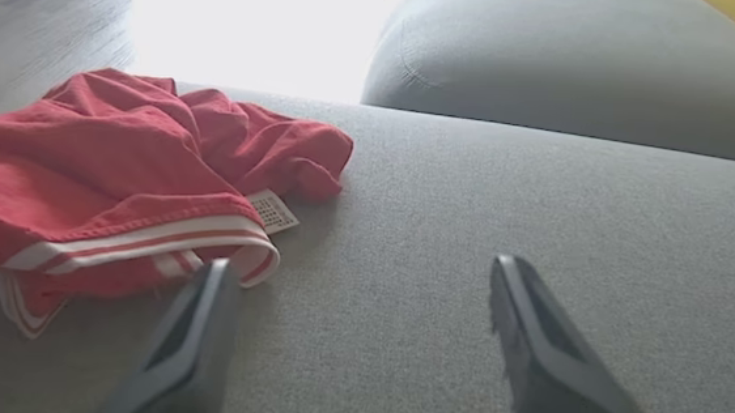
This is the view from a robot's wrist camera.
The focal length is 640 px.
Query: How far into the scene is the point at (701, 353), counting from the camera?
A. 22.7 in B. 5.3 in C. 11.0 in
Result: C. 11.0 in
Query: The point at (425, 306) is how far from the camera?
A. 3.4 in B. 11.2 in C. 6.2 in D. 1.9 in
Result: B. 11.2 in
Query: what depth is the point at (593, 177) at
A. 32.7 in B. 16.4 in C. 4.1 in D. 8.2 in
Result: B. 16.4 in
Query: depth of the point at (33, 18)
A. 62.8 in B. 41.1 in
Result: A. 62.8 in
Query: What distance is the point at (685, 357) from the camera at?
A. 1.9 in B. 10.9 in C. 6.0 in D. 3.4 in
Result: B. 10.9 in
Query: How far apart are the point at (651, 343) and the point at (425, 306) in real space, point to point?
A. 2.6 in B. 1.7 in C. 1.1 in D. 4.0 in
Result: D. 4.0 in
